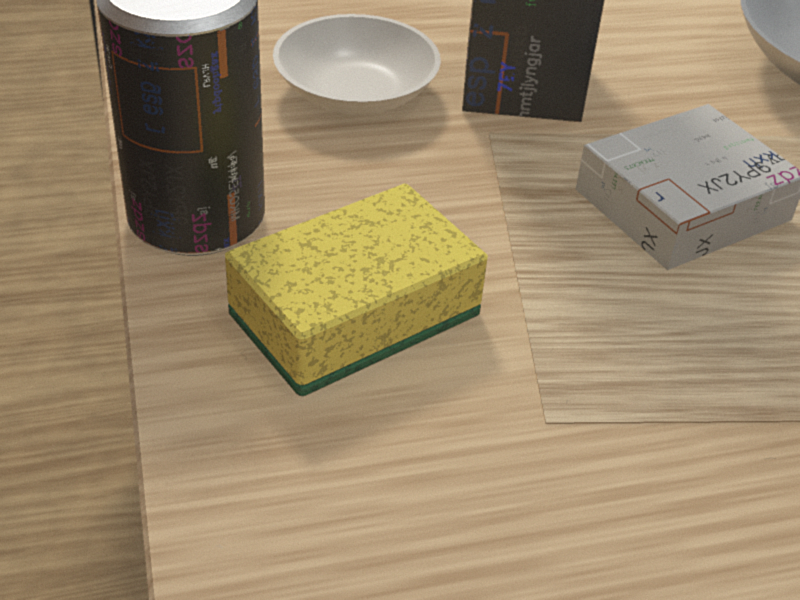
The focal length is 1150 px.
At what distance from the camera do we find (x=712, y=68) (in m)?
0.68

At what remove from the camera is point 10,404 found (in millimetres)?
1380

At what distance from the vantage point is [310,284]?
470 millimetres

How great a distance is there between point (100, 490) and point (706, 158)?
92.3 cm

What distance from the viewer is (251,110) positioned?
49.8 centimetres

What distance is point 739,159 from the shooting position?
563 millimetres

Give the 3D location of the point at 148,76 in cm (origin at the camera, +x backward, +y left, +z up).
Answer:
(-46.6, 10.2, 9.1)

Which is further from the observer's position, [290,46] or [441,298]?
[290,46]

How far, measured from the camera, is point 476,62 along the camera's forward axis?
0.61 m

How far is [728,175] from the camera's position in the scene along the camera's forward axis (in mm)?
553

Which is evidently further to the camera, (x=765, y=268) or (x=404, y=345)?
(x=765, y=268)

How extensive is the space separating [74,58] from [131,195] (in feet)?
5.09

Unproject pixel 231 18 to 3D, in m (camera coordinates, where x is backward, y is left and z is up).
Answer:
(-0.461, 0.068, 0.113)

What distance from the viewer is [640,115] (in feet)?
2.11

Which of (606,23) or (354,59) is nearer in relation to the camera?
(354,59)

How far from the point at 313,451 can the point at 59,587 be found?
84.8 cm

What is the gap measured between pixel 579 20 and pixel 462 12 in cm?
14.2
